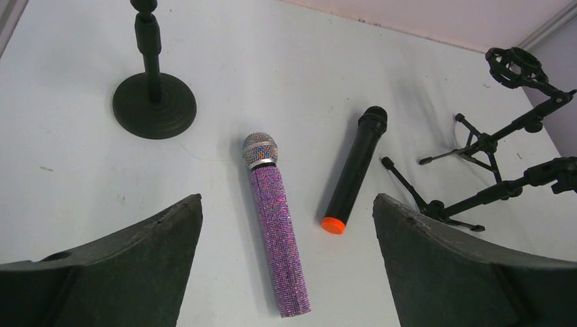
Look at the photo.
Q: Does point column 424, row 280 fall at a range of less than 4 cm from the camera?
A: no
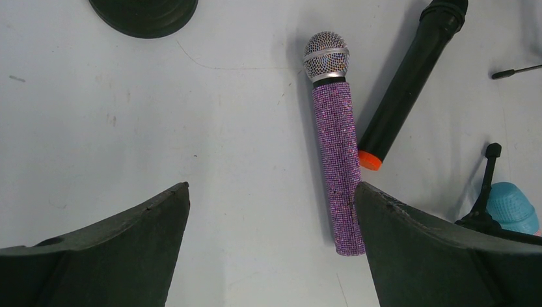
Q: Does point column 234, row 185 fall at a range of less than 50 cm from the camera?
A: yes
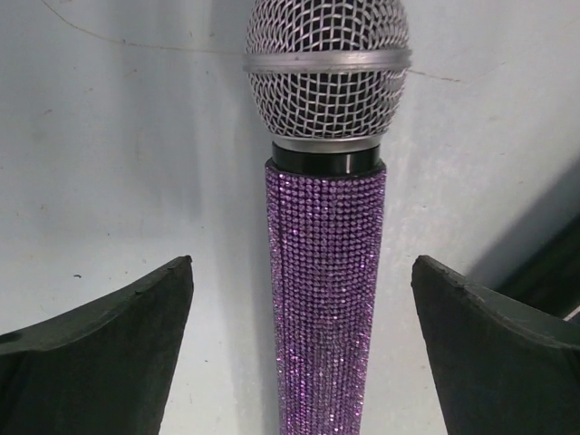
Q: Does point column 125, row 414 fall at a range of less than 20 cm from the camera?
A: yes
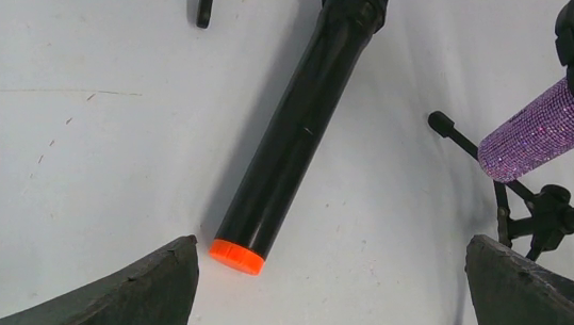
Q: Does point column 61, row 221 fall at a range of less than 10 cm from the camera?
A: no
